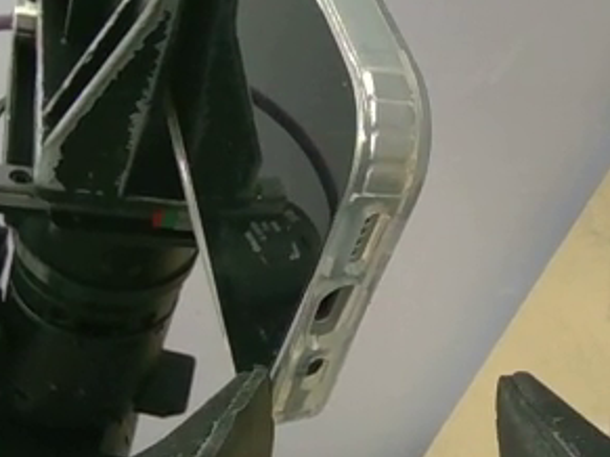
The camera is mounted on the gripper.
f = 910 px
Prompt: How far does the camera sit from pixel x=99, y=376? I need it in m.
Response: 0.315

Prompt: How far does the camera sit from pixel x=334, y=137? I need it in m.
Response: 0.133

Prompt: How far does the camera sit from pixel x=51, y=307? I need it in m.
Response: 0.294

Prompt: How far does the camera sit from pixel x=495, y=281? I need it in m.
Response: 0.787

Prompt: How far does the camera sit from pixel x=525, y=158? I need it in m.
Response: 0.770

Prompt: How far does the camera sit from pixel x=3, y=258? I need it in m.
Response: 0.312

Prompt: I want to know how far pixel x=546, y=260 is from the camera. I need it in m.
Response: 0.799

